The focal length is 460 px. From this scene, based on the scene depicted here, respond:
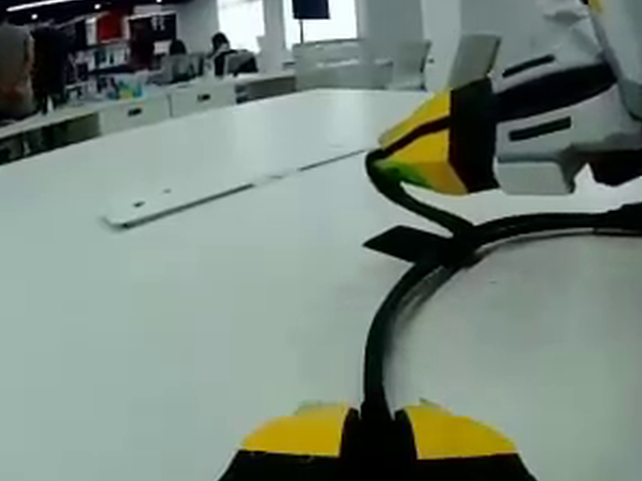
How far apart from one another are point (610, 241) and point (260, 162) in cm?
35.2

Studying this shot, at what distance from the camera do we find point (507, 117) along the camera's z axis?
18.7 centimetres

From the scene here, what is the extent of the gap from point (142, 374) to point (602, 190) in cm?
33.1

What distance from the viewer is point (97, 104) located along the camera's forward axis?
6.779ft

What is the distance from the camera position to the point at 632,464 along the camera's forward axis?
3.93 inches

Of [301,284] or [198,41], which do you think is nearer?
[301,284]

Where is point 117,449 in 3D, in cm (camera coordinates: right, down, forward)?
(-7.1, 7.4, 13.4)

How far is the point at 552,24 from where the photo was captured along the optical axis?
1895 mm

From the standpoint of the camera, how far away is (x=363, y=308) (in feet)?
0.672

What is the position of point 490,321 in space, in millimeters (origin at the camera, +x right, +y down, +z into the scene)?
(71, 36, 182)

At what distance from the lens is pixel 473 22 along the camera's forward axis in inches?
177.05

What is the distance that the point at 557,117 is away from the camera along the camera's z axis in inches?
6.44

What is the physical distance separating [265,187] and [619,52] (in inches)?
12.13

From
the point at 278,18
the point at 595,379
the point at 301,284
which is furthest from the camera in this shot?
the point at 278,18

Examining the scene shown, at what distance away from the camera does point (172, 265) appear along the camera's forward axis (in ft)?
0.870

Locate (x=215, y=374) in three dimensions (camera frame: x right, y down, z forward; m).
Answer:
(-0.042, 0.053, 0.171)

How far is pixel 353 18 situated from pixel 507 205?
542.9 cm

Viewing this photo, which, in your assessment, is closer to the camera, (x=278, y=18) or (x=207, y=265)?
(x=207, y=265)

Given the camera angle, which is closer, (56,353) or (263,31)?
(56,353)

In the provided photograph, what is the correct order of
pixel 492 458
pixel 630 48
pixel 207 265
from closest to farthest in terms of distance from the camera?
1. pixel 492 458
2. pixel 630 48
3. pixel 207 265

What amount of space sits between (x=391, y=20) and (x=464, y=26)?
3.854 ft

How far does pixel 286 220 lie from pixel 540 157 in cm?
18.8

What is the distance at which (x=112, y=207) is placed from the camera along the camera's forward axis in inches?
14.51
